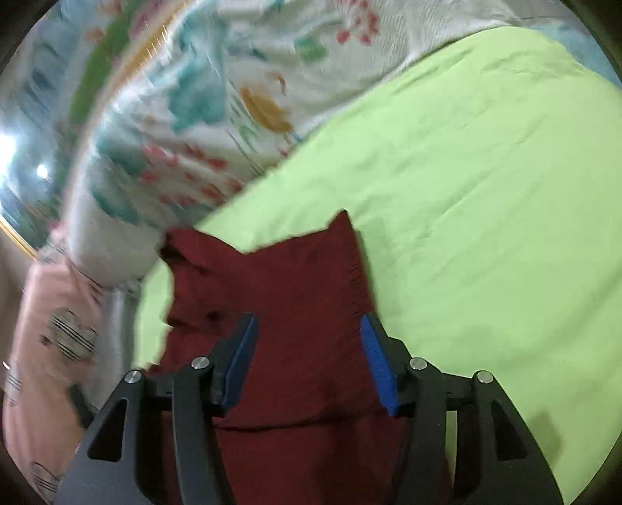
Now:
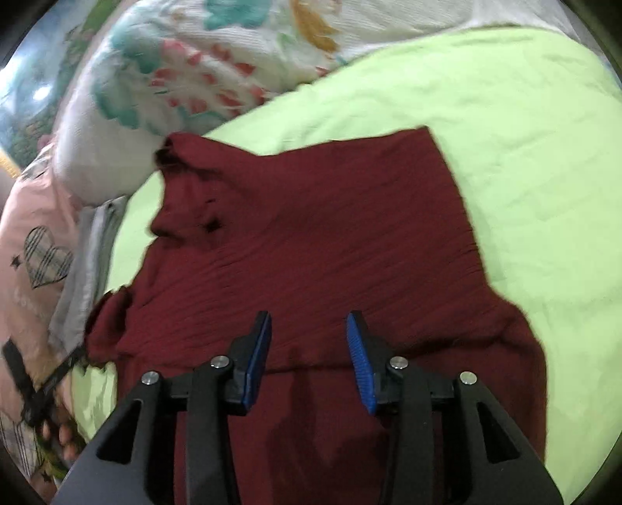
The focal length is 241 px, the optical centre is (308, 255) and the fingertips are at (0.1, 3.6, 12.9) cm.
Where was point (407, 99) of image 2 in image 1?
[350, 180]
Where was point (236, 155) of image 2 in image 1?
[223, 252]
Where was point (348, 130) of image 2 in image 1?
[305, 221]
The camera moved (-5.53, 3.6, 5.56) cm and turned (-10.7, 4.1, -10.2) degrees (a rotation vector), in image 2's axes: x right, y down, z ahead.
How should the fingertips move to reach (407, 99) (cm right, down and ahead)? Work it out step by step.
Same point in image 1: (350, 180)
Lens distortion: too large to triangulate
Estimated depth ≈ 19.8 cm
Right of the camera ≈ 10.5 cm
Down from the camera ≈ -16.6 cm
From the fingertips = (right, down, depth) − fingertips = (10.5, -16.6, 19.8) − (0.1, 3.6, 12.9) = (10.4, -20.2, 6.9) cm
Between the fingers? no
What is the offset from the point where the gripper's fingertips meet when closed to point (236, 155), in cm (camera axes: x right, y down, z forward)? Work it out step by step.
Same point in image 1: (223, 252)
Lens distortion: too large to triangulate
Estimated depth ≈ 28.0 cm
Right of the camera ≈ -9.2 cm
Down from the camera ≈ -13.0 cm
From the fingertips = (right, down, depth) − fingertips = (-9.2, -13.0, 28.0) − (0.1, 3.6, 12.9) = (-9.3, -16.6, 15.1) cm
Between the fingers? no
